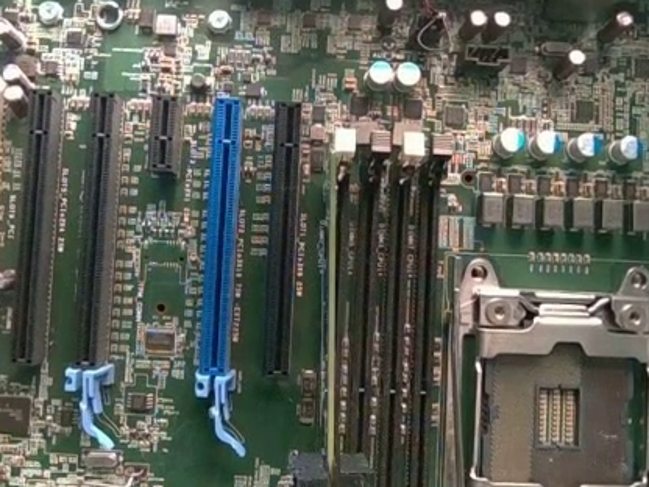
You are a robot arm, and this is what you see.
- Give me the range from the camera to point (28, 289). Answer in cm.
= 20
- Work out how far point (406, 105) is from the camera's viewpoint. Answer in cm.
= 22
- Estimate how far point (432, 336) lies from the motherboard located at (155, 253) in the physical scene. Answer in cm.
= 10
- I'd like the distance from the camera to point (344, 52). Answer in cm.
= 22
- Range to the motherboard located at (155, 253), in cm?
= 21
- Tell me the distance from the viewpoint to point (70, 159). Answer in cm.
= 21
- Give me the depth of point (432, 336). Answer in cm.
= 21
- In the actual world, point (70, 159) is how far from point (406, 105), in cm?
= 12
